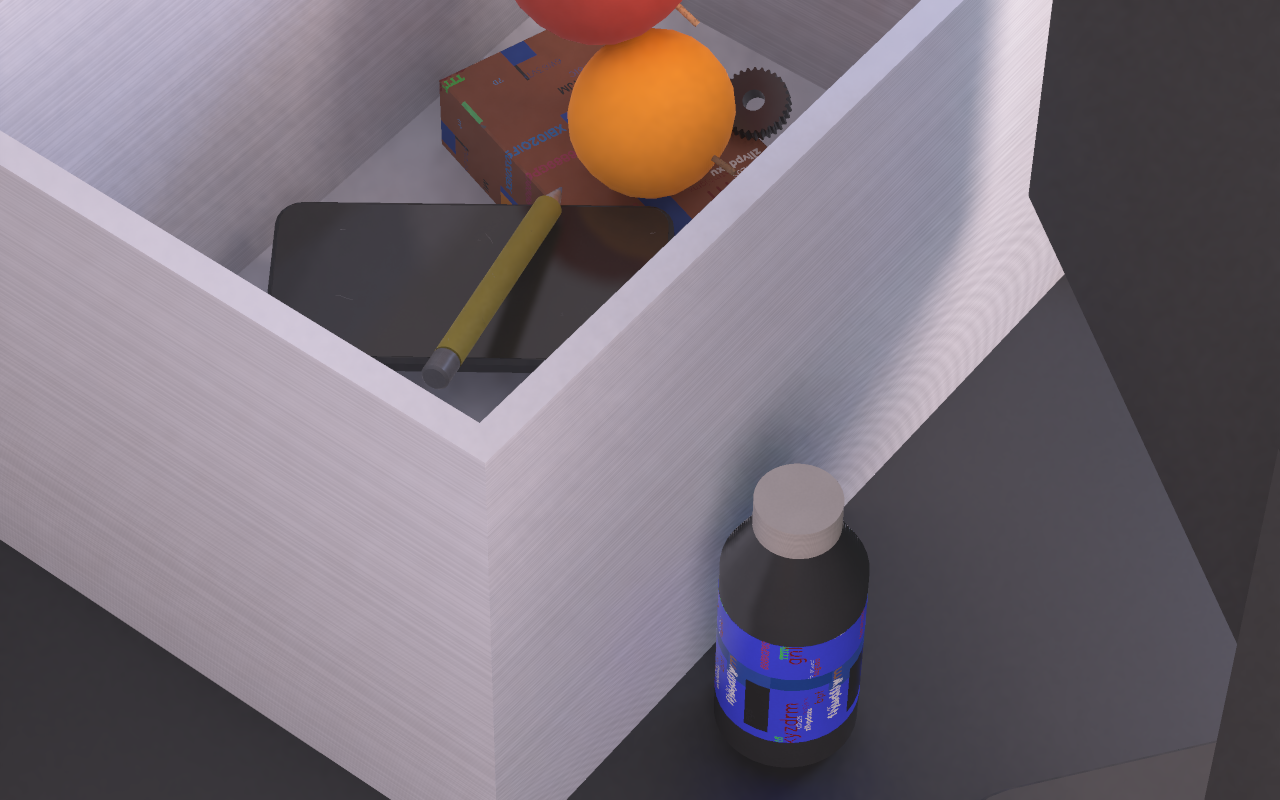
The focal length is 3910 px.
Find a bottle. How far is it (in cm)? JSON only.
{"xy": [791, 622], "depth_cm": 129.9}
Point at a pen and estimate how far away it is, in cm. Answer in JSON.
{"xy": [492, 291], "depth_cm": 141.4}
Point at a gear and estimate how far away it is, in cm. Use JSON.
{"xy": [770, 109], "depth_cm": 149.5}
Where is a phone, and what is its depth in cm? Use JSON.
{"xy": [438, 264], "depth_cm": 145.5}
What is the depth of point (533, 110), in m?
1.511
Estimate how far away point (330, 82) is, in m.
1.491
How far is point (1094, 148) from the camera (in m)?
1.289
